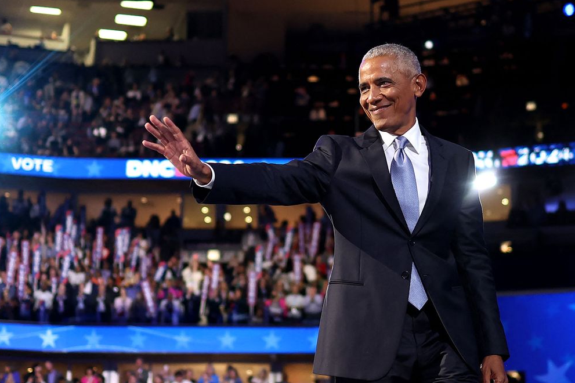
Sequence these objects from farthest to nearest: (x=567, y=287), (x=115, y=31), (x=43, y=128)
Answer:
1. (x=115, y=31)
2. (x=43, y=128)
3. (x=567, y=287)

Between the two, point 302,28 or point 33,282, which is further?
point 302,28

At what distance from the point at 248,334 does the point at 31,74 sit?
8685 mm

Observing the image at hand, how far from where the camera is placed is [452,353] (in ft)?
8.25

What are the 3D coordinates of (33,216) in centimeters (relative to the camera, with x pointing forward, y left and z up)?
(1763, 509, -49)

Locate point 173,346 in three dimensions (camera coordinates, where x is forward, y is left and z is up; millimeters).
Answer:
(15658, 2025, -2739)

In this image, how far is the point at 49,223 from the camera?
57.3 feet

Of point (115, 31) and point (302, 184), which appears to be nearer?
point (302, 184)

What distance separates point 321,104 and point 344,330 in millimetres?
17539

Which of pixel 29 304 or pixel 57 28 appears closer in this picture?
pixel 29 304

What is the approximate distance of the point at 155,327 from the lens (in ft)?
51.2

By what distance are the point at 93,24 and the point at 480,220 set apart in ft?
73.4

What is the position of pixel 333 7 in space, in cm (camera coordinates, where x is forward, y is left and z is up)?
(2337, -121, 488)

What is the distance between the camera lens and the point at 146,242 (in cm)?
1695

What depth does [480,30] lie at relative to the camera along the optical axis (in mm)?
17824

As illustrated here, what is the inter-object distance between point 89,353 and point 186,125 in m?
5.27

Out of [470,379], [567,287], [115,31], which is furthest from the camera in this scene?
[115,31]

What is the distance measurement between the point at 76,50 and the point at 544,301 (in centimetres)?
1445

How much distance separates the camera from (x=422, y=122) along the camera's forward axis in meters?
17.3

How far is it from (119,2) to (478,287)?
2195cm

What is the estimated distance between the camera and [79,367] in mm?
17759

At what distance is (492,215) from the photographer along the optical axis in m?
16.7

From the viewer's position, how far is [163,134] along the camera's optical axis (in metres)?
2.42
